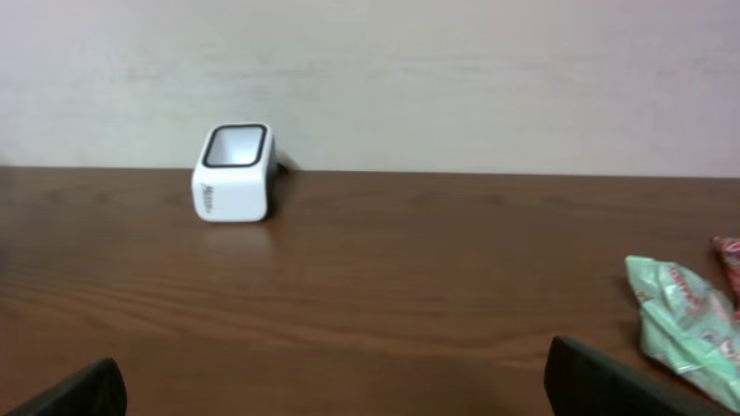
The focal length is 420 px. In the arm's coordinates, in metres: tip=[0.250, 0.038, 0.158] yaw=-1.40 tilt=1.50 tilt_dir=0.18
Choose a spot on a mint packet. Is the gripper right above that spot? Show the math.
Mint packet: pixel (686, 312)
Spot straight below the gripper: below the image
Gap right in the image ≈ 0.235 m
Gap up in the image ≈ 0.152 m
Image right, in the arm's axes = (cos(yaw), sin(yaw)) = (cos(-1.40), sin(-1.40)) = (0.170, -0.985)
Image up, in the arm's axes = (-sin(yaw), cos(yaw)) = (0.985, 0.170)
Move = gap right × image right + gap up × image up = 0.235 × (0.170, -0.985) + 0.152 × (0.985, 0.170) = (0.190, -0.206) m
New position = tip + move = (0.250, 0.038) + (0.190, -0.206) = (0.440, -0.168) m
Length of the move = √(0.190² + (-0.206)²) = 0.280 m
Lined up (within 0.02 m)? 0.280 ≥ 0.02, so no
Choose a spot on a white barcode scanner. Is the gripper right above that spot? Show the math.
White barcode scanner: pixel (235, 170)
Spot straight below the gripper: below the image
Gap right in the image ≈ -0.106 m
Gap up in the image ≈ 0.381 m
Image right, in the arm's axes = (cos(yaw), sin(yaw)) = (cos(-1.40), sin(-1.40)) = (0.170, -0.985)
Image up, in the arm's axes = (-sin(yaw), cos(yaw)) = (0.985, 0.170)
Move = gap right × image right + gap up × image up = -0.106 × (0.170, -0.985) + 0.381 × (0.985, 0.170) = (0.357, 0.169) m
New position = tip + move = (0.250, 0.038) + (0.357, 0.169) = (0.607, 0.207) m
Length of the move = √(0.357² + 0.169²) = 0.395 m
Lined up (within 0.02 m)? 0.395 ≥ 0.02, so no
